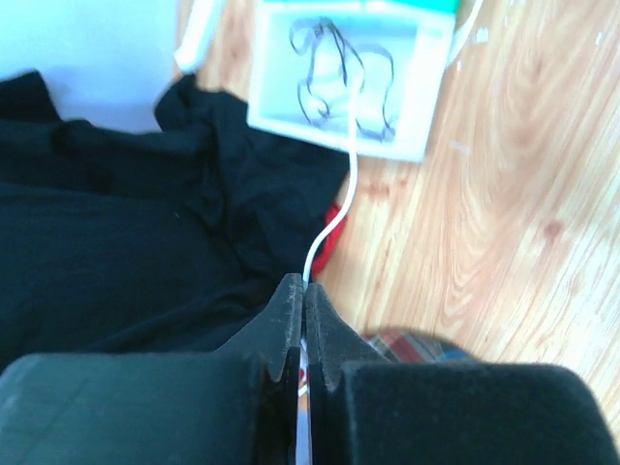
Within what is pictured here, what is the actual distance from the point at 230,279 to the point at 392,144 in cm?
22.4

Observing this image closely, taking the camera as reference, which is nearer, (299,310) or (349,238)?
(299,310)

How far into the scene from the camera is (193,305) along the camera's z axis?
1.159 ft

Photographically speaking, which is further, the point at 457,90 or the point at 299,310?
the point at 457,90

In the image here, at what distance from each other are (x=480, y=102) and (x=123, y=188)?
43.3 cm

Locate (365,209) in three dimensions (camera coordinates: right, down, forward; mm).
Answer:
(60, -25, 455)

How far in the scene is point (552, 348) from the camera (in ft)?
1.140

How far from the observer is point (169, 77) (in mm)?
666

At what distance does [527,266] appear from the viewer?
353 mm

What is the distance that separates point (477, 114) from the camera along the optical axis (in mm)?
364

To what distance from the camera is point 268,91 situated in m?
0.439

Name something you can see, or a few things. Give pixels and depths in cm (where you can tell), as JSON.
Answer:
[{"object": "grey bin", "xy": [334, 141], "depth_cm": 37.4}, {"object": "white cable", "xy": [353, 174]}]

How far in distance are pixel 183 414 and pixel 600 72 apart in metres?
0.373

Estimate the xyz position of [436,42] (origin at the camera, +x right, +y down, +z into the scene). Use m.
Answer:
(0.104, -0.156, 0.344)

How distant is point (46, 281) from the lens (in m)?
0.329

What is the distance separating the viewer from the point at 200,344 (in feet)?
1.044

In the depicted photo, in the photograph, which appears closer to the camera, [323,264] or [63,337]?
[63,337]

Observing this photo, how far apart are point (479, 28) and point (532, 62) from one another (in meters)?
0.055
